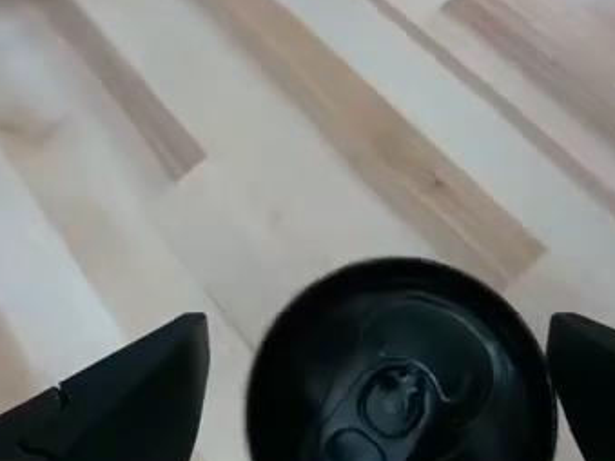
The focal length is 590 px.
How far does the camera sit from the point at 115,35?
369 mm

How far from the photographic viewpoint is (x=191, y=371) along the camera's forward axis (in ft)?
0.312

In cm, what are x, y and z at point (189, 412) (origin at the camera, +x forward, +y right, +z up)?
(9.5, -1.9, -3.0)

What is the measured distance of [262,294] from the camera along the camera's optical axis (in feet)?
0.927

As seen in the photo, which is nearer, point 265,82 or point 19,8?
point 265,82

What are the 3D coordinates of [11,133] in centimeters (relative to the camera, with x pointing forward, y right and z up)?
(34.9, -17.4, 5.7)

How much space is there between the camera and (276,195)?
0.304 metres

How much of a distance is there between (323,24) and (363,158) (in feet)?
0.316

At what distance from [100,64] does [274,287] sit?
7.35 inches

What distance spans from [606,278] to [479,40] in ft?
0.486

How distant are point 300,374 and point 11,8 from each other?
38.8 cm

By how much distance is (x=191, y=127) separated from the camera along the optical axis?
331mm

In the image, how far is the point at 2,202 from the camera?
1.079ft

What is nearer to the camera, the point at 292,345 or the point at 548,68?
the point at 292,345

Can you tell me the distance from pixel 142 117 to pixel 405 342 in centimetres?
27.1

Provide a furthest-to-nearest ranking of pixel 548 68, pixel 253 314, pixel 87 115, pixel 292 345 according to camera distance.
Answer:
pixel 87 115, pixel 548 68, pixel 253 314, pixel 292 345

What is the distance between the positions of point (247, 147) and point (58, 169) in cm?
10.8

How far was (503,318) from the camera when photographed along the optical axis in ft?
0.346

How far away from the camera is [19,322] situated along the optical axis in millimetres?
296

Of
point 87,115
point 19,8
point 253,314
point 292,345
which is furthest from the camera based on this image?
point 19,8

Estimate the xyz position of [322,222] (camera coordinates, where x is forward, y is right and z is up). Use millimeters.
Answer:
(294, 7, 4)

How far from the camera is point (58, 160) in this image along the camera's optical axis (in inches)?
13.20

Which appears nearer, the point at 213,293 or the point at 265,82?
the point at 213,293
